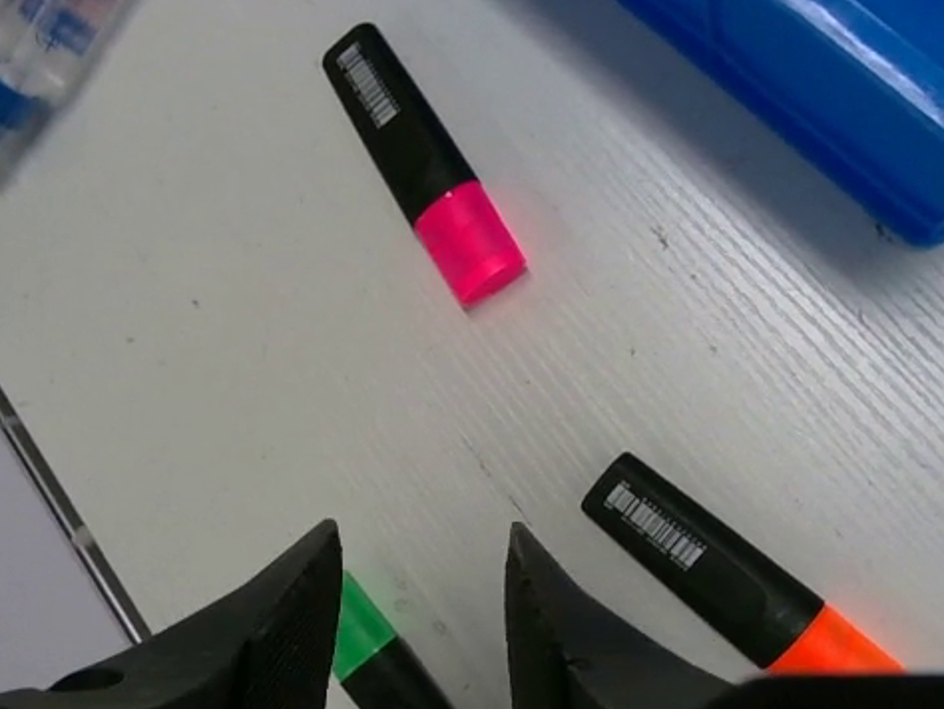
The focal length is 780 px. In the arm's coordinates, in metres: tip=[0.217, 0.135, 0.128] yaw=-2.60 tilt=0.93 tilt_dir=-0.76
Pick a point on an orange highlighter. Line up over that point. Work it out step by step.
Orange highlighter: at (721, 576)
Going straight down, the gripper lands at: (551, 505)
Offset right in the picture ≈ 0.054 m
Offset up in the picture ≈ -0.019 m
Picture right, in the arm's axes = (cos(yaw), sin(yaw)) = (cos(-2.60), sin(-2.60)) = (-0.857, -0.516)
Picture up, in the arm's axes = (-sin(yaw), cos(yaw)) = (0.516, -0.857)
Move = offset right × picture right + offset up × picture up = 0.054 × (-0.857, -0.516) + (-0.019) × (0.516, -0.857) = (-0.056, -0.012) m
Target = tip + move = (0.217, 0.135) + (-0.056, -0.012) = (0.161, 0.123) m
Length of the move = √((-0.056)² + (-0.012)²) = 0.057 m
Lined up before the move (within 0.02 m)? 0.057 ≥ 0.02, so no
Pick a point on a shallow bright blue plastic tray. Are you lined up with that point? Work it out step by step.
Shallow bright blue plastic tray: at (929, 82)
Going straight down, the gripper lands at: (551, 505)
Offset right in the picture ≈ 0.091 m
Offset up in the picture ≈ 0.090 m
Picture right, in the arm's axes = (cos(yaw), sin(yaw)) = (cos(-2.60), sin(-2.60)) = (-0.857, -0.516)
Picture up, in the arm's axes = (-sin(yaw), cos(yaw)) = (0.516, -0.857)
Move = offset right × picture right + offset up × picture up = 0.091 × (-0.857, -0.516) + 0.090 × (0.516, -0.857) = (-0.032, -0.124) m
Target = tip + move = (0.217, 0.135) + (-0.032, -0.124) = (0.185, 0.011) m
Length of the move = √((-0.032)² + (-0.124)²) = 0.128 m
Lined up (within 0.02 m)? 0.128 ≥ 0.02, so no
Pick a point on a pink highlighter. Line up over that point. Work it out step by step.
Pink highlighter: at (439, 192)
Going straight down, the gripper lands at: (551, 505)
Offset right in the picture ≈ -0.035 m
Offset up in the picture ≈ 0.101 m
Picture right, in the arm's axes = (cos(yaw), sin(yaw)) = (cos(-2.60), sin(-2.60)) = (-0.857, -0.516)
Picture up, in the arm's axes = (-sin(yaw), cos(yaw)) = (0.516, -0.857)
Move = offset right × picture right + offset up × picture up = -0.035 × (-0.857, -0.516) + 0.101 × (0.516, -0.857) = (0.082, -0.068) m
Target = tip + move = (0.217, 0.135) + (0.082, -0.068) = (0.299, 0.067) m
Length of the move = √(0.082² + (-0.068)²) = 0.107 m
Lined up before the move (within 0.02 m)? 0.107 ≥ 0.02, so no
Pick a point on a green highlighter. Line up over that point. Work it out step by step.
Green highlighter: at (381, 672)
Going straight down, the gripper lands at: (551, 505)
Offset right in the picture ≈ -0.055 m
Offset up in the picture ≈ -0.058 m
Picture right, in the arm's axes = (cos(yaw), sin(yaw)) = (cos(-2.60), sin(-2.60)) = (-0.857, -0.516)
Picture up, in the arm's axes = (-sin(yaw), cos(yaw)) = (0.516, -0.857)
Move = offset right × picture right + offset up × picture up = -0.055 × (-0.857, -0.516) + (-0.058) × (0.516, -0.857) = (0.017, 0.078) m
Target = tip + move = (0.217, 0.135) + (0.017, 0.078) = (0.234, 0.213) m
Length of the move = √(0.017² + 0.078²) = 0.080 m
Lined up before the move (within 0.02 m)? 0.080 ≥ 0.02, so no
